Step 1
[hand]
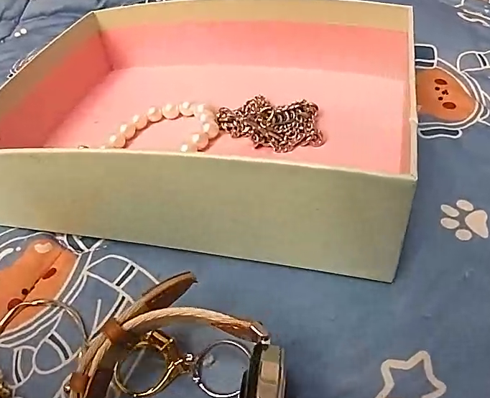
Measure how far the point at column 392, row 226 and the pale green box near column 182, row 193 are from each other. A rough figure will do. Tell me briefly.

Roughly 7 centimeters.

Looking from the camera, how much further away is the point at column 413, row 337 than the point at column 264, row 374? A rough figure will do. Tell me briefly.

Roughly 3 centimeters farther from the camera.

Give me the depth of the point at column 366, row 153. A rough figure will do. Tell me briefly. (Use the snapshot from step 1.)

I'd estimate 20 centimeters.

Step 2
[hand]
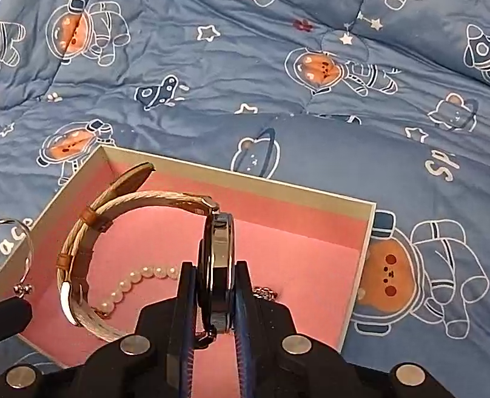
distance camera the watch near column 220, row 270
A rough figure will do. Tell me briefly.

Depth: 11 centimeters.

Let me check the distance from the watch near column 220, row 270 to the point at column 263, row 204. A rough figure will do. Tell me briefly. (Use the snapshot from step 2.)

I'd say 14 centimeters.

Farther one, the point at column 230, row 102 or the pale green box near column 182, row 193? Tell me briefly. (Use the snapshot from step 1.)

It would be the point at column 230, row 102.

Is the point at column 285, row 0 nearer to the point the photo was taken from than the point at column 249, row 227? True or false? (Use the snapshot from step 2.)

False.

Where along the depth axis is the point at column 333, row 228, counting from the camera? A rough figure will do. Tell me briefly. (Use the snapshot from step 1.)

Somewhere near 14 centimeters.

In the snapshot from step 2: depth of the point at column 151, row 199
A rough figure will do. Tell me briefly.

13 centimeters or so.

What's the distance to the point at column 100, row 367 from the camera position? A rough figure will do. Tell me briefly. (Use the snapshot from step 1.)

The camera is 12 centimeters from the point at column 100, row 367.

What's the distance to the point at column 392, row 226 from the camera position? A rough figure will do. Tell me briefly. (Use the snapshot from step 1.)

It's 13 centimeters away.

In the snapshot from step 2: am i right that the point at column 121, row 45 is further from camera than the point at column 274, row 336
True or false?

True.

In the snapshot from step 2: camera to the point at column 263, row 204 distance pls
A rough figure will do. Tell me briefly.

The depth is 24 centimeters.

